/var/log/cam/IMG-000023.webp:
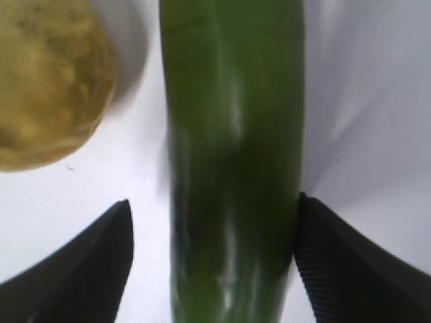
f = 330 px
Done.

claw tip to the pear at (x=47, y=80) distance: 7.0 cm.
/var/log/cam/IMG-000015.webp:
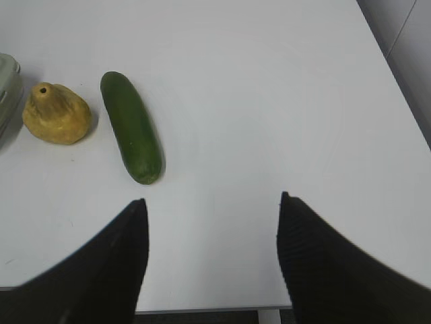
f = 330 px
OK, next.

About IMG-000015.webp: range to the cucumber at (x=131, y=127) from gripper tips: 26.9 cm.
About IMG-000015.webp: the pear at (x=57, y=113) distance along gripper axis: 24.5 cm.
